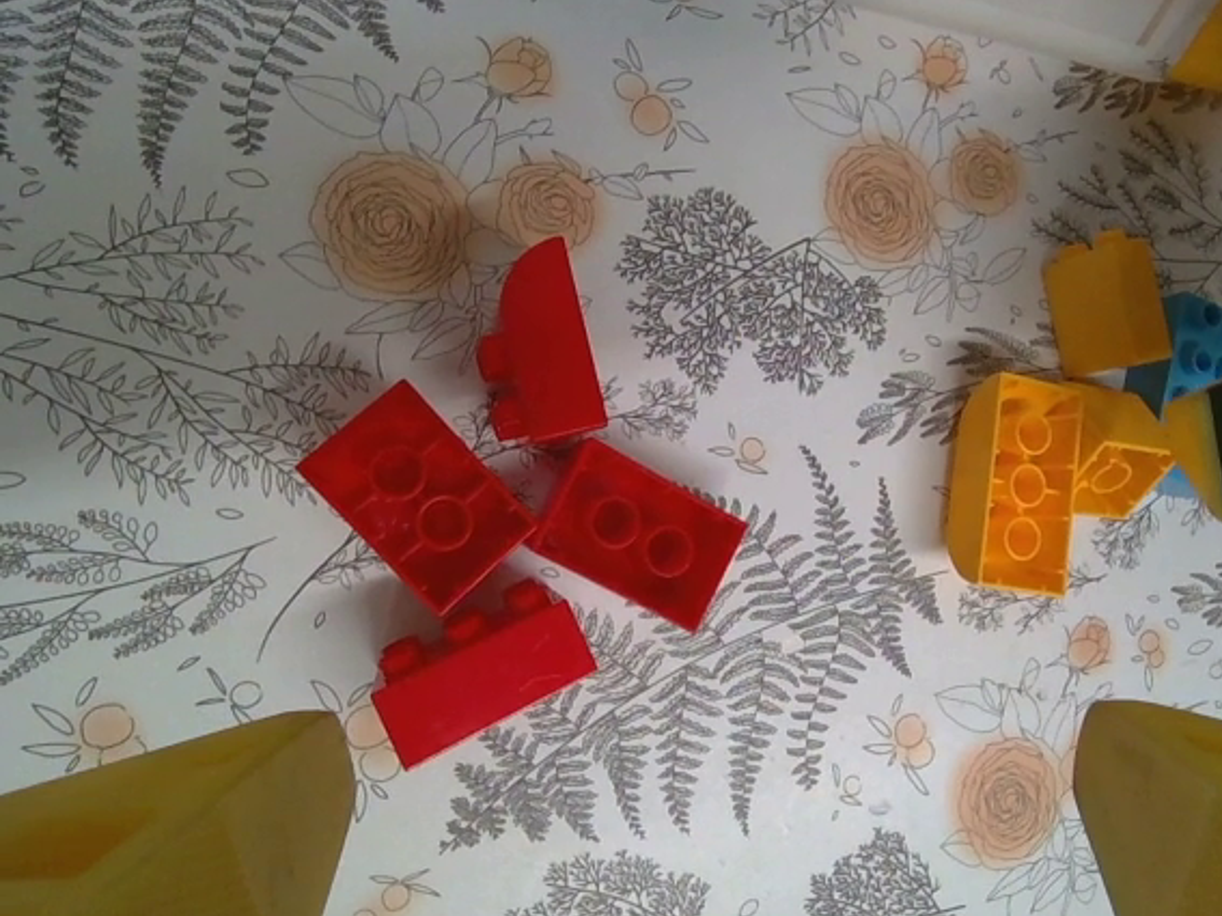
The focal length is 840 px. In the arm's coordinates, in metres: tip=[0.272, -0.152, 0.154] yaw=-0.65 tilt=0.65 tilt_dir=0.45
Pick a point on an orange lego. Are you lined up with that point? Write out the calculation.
Orange lego: pixel (1022, 423)
Where the gripper would land if it went straight down: (559, 637)
Error right in the image ≈ 0.142 m
Error up in the image ≈ 0.056 m
Image right, in the arm's axes = (cos(yaw), sin(yaw)) = (cos(-0.65), sin(-0.65)) = (0.796, -0.605)
Image up, in the arm's axes = (-sin(yaw), cos(yaw)) = (0.605, 0.796)
Move = error right × image right + error up × image up = 0.142 × (0.796, -0.605) + 0.056 × (0.605, 0.796) = (0.147, -0.041) m
New position = tip + move = (0.272, -0.152) + (0.147, -0.041) = (0.419, -0.193) m
Length of the move = √(0.147² + (-0.041)²) = 0.153 m
Lined up (within 0.02 m)? 0.153 ≥ 0.02, so no
